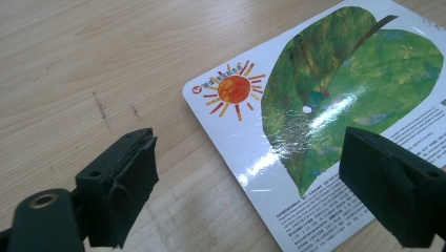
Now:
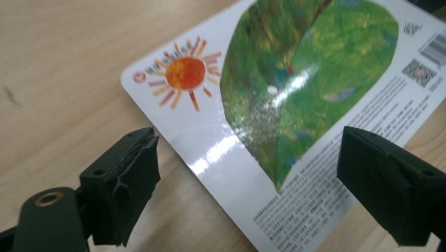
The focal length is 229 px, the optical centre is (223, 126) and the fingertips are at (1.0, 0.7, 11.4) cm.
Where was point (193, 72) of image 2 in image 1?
[240, 89]
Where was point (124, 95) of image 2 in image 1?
[184, 103]
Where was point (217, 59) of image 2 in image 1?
[261, 79]
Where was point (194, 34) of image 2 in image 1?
[244, 58]
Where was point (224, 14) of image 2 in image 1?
[272, 42]
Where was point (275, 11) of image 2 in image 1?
[317, 40]
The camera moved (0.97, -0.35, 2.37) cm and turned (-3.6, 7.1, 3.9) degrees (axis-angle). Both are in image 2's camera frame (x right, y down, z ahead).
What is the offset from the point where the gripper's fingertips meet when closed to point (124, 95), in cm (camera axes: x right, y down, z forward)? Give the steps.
Match in image 1: (184, 103)
Lens distortion: small
With the camera's turn undone = (184, 103) rotated by (3.6, -7.1, -3.9) degrees = (152, 91)
Shift in x = 152 - 124 = 28 px
Pixels from centre = 152 - 223 = -71 px
Depth = (focal length * move right - pixels from centre * move ahead) / shift = (229 * 0.97 - (-71) * 2.37) / 28 = (222.13 - (-168.27)) / 28 = 390.4 / 28 = 13.9 cm
Right of the camera = (x - centre x) * depth / focal length = (124 - 223) * 13.9 / 229 = -6.0 cm
Down from the camera = (y - centre y) * depth / focal length = (95 - 126) * 13.9 / 229 = -1.9 cm
From the fingertips = (right, down, depth) - fingertips = (-6.0, -1.9, 13.9) - (1.0, 0.7, 11.4) = (-7.0, -2.6, 2.5) cm
Between the fingers? no
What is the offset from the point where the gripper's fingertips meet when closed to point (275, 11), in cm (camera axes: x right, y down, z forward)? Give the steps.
Match in image 1: (317, 40)
Lens distortion: small
With the camera's turn undone = (317, 40) rotated by (3.6, -7.1, -3.9) degrees = (281, 22)
Shift in y = 22 - 11 = 11 px
Pixels from centre = 22 - 126 = -104 px
Depth = (focal length * move down - pixels from centre * move ahead) / shift = (229 * (-0.35) - (-104) * 2.37) / 11 = (-80.15 - (-246.48)) / 11 = 166.33 / 11 = 15.1 cm
Right of the camera = (x - centre x) * depth / focal length = (275 - 223) * 15.1 / 229 = 3.4 cm
Down from the camera = (y - centre y) * depth / focal length = (11 - 126) * 15.1 / 229 = -7.6 cm
From the fingertips = (right, down, depth) - fingertips = (3.4, -7.6, 15.1) - (1.0, 0.7, 11.4) = (2.4, -8.3, 3.7) cm
Between the fingers? no
